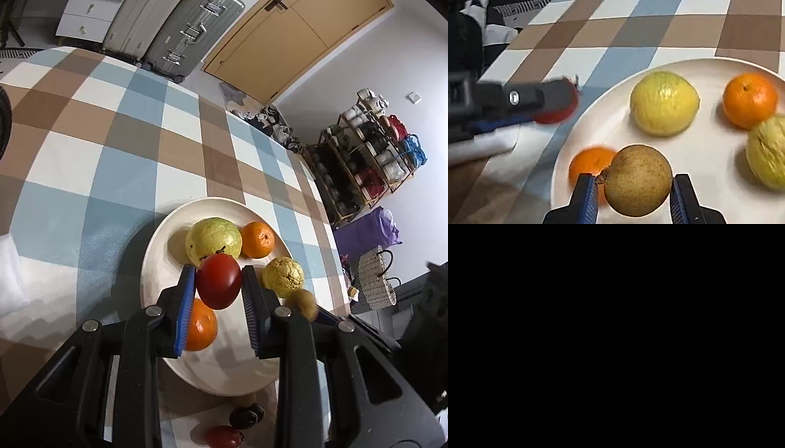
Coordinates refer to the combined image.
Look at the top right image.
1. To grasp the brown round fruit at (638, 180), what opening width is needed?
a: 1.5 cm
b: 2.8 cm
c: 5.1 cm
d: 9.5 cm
b
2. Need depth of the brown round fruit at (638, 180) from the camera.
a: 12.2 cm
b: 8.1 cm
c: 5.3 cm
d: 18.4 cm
a
